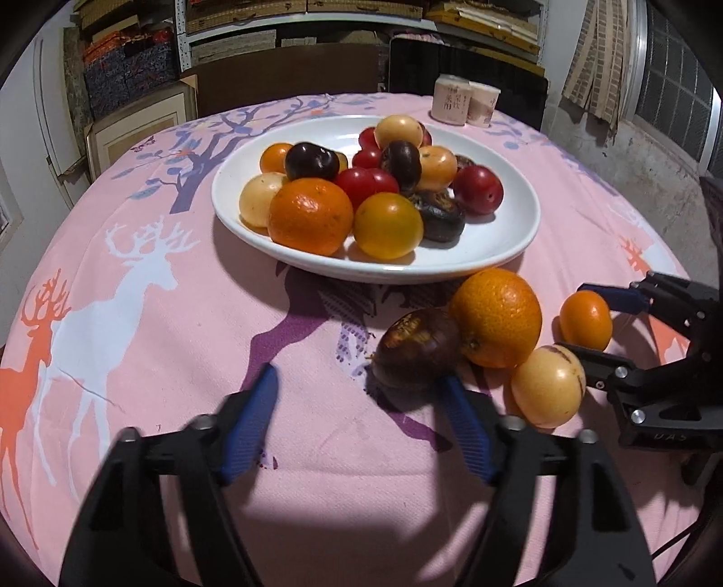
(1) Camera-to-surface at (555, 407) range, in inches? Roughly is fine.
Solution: 4in
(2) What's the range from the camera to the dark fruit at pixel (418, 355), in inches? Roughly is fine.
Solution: 4in
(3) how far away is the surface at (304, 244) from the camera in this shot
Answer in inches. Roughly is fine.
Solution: 5in
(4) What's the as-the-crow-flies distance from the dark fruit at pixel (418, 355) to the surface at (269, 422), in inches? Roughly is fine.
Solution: 3in
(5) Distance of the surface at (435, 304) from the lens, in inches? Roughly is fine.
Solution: 6in
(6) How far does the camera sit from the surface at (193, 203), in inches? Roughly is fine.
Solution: 8in
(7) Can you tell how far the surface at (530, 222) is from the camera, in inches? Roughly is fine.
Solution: 6in
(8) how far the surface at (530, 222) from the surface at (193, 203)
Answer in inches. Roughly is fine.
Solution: 11in
